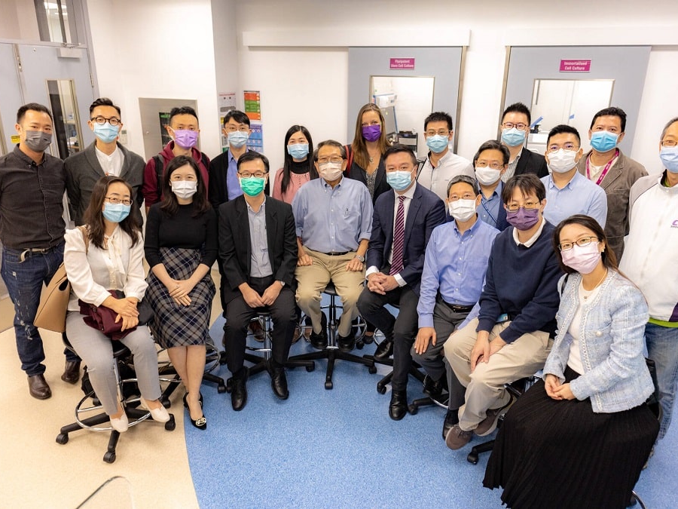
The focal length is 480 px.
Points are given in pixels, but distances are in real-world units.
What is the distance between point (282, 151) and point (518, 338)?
133 inches

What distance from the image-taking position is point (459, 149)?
4.53 m

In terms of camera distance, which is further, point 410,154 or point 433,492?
point 410,154

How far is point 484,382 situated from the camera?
8.21ft

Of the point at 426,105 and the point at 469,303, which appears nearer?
the point at 469,303

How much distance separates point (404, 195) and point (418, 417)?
1.46 metres

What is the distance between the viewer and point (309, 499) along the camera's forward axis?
2442 millimetres

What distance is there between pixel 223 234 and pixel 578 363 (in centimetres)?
225

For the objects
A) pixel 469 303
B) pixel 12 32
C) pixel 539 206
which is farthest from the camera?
pixel 12 32

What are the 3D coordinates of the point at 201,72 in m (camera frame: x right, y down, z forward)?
(-1.34, -1.78, 4.71)

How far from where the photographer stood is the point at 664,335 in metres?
2.49

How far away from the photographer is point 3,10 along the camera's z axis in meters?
4.35

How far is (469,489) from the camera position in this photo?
98.7 inches

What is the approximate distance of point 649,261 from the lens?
2434 millimetres

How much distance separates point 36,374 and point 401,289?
99.4 inches

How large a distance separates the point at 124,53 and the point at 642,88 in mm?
4795

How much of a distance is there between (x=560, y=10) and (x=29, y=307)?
4564mm

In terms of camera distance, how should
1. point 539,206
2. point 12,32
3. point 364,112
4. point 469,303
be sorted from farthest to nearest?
point 12,32 > point 364,112 > point 469,303 > point 539,206

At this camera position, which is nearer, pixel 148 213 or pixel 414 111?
pixel 148 213

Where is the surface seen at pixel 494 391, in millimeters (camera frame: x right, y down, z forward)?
(820, 722, 2512)

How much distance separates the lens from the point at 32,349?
3.20m

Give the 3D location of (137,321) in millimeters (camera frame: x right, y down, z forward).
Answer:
(-1153, 384, 2759)

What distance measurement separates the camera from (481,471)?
8.67ft
